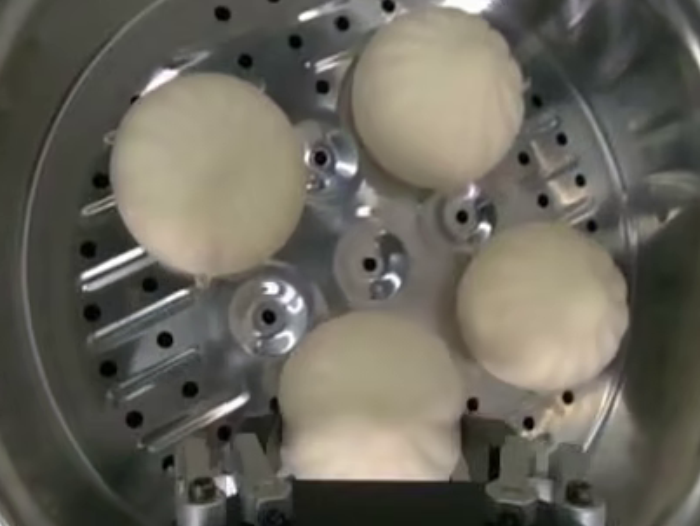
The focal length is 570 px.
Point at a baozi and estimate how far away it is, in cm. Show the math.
Location: (209, 173)
Edge pixels: (176, 79), (240, 271)
Size in pixels = sqrt((240 - 176)^2 + (271 - 79)^2) = 202 px
Actual size ≈ 7.4 cm
Depth = focal length * actual size / size in pixels = 570 * 7.4 / 202 = 20.9 cm
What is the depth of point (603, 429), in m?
0.26
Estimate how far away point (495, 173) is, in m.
0.27
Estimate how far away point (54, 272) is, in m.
0.22
